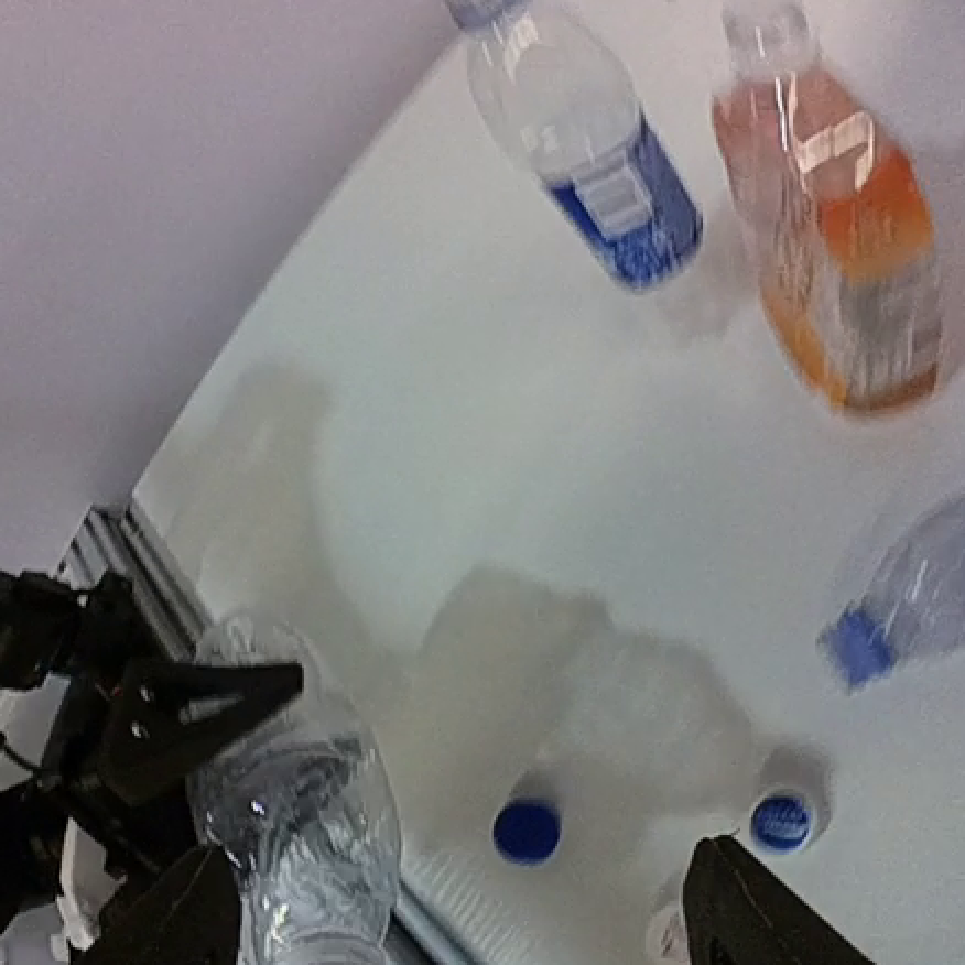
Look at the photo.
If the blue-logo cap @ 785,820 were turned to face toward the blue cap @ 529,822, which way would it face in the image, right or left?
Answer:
left
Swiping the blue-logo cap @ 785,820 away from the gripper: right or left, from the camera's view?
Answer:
right
